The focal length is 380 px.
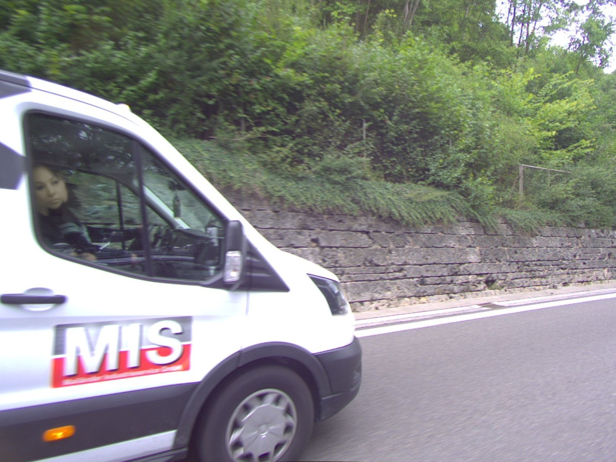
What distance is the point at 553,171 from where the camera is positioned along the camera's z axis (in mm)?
12160

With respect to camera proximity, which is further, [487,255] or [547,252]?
[547,252]

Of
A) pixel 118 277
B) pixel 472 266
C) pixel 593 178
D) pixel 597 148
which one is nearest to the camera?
pixel 118 277

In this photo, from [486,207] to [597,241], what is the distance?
5878mm

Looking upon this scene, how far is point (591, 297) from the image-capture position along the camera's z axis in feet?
28.7

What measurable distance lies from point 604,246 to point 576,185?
7.70ft

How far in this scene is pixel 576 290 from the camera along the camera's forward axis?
9936mm

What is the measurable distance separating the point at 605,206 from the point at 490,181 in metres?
5.55

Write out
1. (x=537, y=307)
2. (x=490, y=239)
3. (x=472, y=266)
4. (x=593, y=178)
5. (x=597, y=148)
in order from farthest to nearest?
(x=597, y=148) → (x=593, y=178) → (x=490, y=239) → (x=472, y=266) → (x=537, y=307)

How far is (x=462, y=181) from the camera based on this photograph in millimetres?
9389

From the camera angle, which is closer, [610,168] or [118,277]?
[118,277]

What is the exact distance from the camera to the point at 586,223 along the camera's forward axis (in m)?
12.4

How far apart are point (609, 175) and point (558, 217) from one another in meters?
3.85

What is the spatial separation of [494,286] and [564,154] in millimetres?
6581

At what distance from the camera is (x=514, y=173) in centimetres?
1117

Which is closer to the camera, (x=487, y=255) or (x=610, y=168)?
(x=487, y=255)

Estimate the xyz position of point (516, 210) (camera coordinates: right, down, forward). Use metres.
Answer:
(5.84, -0.56, 10.44)

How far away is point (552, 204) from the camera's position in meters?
11.7

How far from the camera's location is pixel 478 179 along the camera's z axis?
9991 millimetres

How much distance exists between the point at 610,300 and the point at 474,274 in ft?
10.0

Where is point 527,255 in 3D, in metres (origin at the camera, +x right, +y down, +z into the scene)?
(6.01, 0.65, 10.19)

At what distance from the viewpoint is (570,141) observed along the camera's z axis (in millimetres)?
12603

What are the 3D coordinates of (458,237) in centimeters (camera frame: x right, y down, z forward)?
(361, 14, 898)
